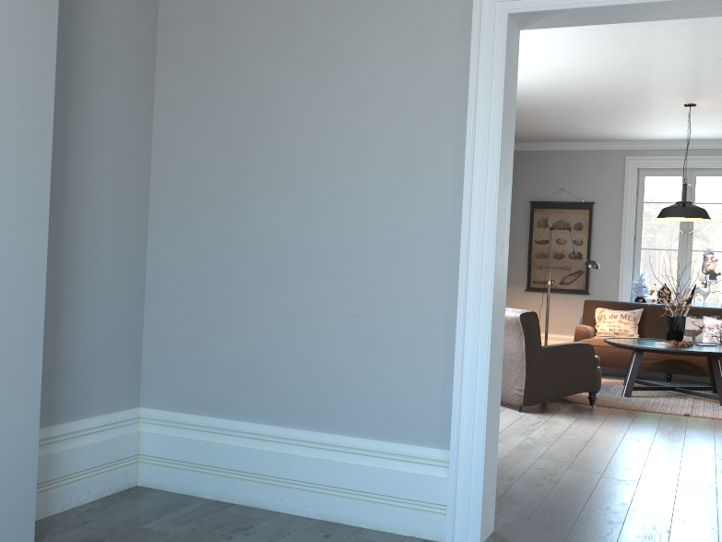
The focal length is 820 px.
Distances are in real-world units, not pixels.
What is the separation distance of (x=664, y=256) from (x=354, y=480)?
7.45m

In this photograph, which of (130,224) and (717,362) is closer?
(130,224)

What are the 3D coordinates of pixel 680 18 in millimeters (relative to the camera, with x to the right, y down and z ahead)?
(1215, -959, 3121)

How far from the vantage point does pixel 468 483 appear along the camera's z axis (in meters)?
3.19

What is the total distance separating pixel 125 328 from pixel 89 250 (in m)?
0.43

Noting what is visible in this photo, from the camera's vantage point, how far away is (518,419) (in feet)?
19.8

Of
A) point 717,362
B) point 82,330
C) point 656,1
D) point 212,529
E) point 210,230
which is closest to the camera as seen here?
point 656,1

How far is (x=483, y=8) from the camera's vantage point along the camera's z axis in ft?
10.5

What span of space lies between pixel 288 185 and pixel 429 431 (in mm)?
1205

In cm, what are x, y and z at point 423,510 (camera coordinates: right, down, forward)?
(25, 95, 324)

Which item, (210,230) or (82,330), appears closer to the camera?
(82,330)

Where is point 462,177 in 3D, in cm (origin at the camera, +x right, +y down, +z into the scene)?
(40, -37, 324)

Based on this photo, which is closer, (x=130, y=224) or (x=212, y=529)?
(x=212, y=529)

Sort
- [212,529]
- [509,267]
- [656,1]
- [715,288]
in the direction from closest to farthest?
[656,1], [212,529], [715,288], [509,267]

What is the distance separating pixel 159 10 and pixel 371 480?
92.3 inches

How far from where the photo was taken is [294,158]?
354 cm

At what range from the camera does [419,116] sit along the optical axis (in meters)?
3.32

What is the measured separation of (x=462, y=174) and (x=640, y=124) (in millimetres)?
6188

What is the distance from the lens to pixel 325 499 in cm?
341

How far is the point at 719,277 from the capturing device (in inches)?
375

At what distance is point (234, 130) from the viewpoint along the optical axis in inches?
144

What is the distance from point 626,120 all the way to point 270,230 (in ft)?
20.0

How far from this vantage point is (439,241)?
129 inches
